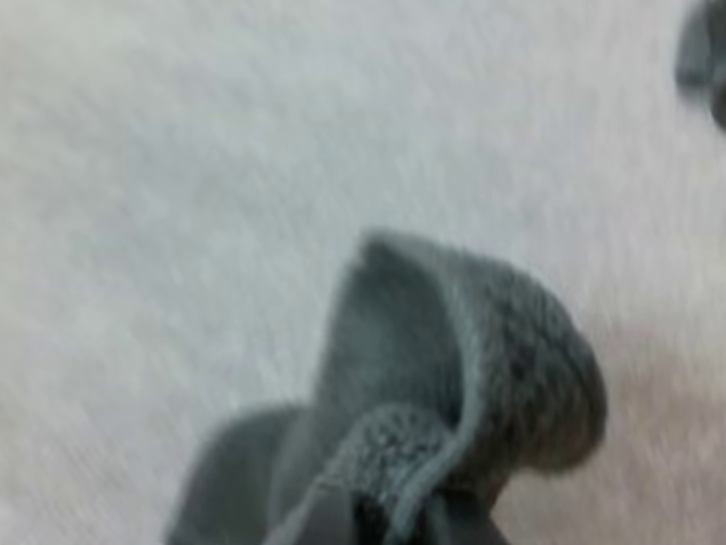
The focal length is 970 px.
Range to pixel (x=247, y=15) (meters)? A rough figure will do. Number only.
0.53
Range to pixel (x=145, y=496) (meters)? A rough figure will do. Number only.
0.43
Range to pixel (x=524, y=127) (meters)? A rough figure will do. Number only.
0.45
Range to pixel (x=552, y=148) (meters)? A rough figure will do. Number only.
0.44
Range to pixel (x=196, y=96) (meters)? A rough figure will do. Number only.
0.52
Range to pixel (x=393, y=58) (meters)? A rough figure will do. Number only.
0.49
